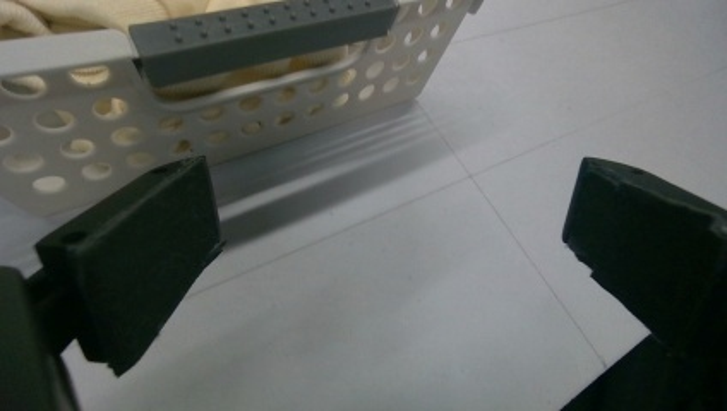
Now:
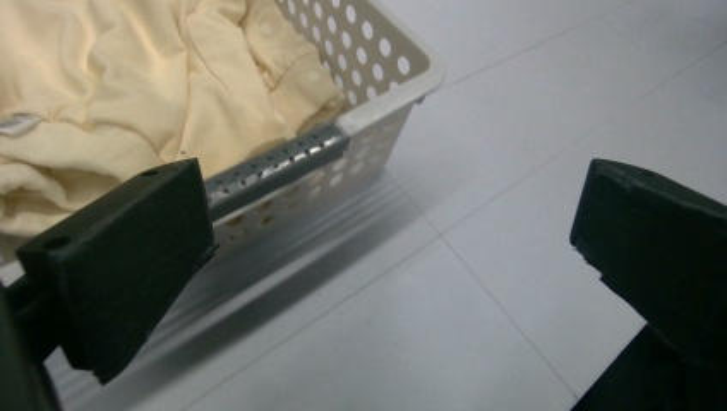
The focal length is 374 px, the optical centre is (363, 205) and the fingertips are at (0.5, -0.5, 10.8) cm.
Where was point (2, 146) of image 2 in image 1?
out of view
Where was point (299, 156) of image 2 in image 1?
[324, 14]
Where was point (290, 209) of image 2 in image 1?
[312, 115]
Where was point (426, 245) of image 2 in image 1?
[453, 184]
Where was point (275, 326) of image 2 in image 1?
[278, 238]
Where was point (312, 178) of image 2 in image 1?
[343, 77]
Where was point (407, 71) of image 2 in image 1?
out of view
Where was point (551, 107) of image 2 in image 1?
[601, 71]
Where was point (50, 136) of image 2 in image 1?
out of view
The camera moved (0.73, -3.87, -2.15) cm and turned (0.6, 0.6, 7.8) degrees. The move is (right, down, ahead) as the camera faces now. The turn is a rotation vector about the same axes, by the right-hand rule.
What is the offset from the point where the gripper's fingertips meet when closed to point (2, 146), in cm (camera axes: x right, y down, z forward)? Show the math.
Match in image 1: out of view, so can't triangulate
Estimated depth ≈ 16.7 cm
Right of the camera ≈ -16.3 cm
Down from the camera ≈ -2.7 cm
Offset = (right, down, depth) − fingertips = (-16.3, -2.7, 16.7) − (0.5, -0.5, 10.8) = (-16.8, -2.2, 5.9) cm
Is that point where the fingertips would close? no
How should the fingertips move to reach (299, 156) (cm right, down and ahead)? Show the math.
Match in image 1: (324, 14)
Lens distortion: small
Corrected for the turn = (324, 14) rotated by (-0.6, -0.6, -7.8) degrees = (295, 26)
Disparity in y = 26 − 156 = -130 px
Pixels from centre = 26 − 205 = -179 px
Depth = (focal length × move down − pixels from centre × move ahead) ÷ disparity = (374 × (-3.87) − (-179) × (-2.15)) ÷ (-130) = (-1447.38 − 384.85) ÷ (-130) = -1832.23 ÷ (-130) = 14.1 cm
Right of the camera = (x − centre x) × depth ÷ focal length = (299 − 363) × 14.1 ÷ 374 = -2.4 cm
Down from the camera = (y − centre y) × depth ÷ focal length = (156 − 205) × 14.1 ÷ 374 = -1.8 cm
Offset = (right, down, depth) − fingertips = (-2.4, -1.8, 14.1) − (0.5, -0.5, 10.8) = (-2.9, -1.3, 3.3) cm
Is that point where the fingertips would close? no
